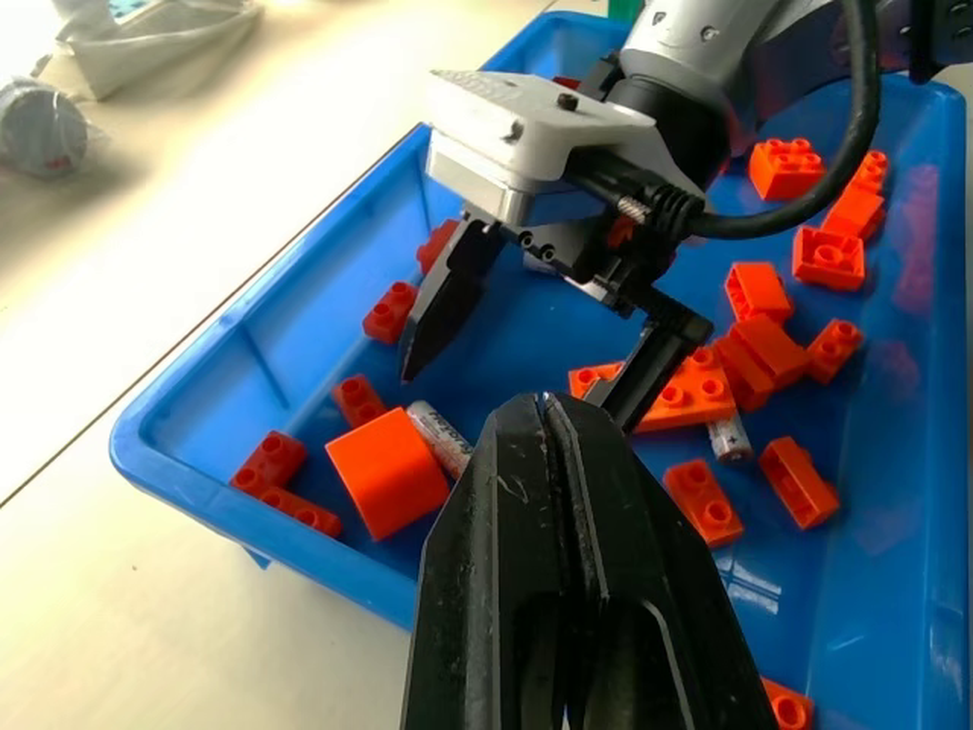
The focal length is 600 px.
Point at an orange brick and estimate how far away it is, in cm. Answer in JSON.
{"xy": [697, 495], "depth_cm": 20.7}
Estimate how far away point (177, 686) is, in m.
0.18
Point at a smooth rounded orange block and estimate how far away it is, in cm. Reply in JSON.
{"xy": [389, 472], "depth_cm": 19.2}
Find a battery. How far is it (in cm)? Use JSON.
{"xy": [727, 437], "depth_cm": 21.6}
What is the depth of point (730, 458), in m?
0.22
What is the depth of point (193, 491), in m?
0.16
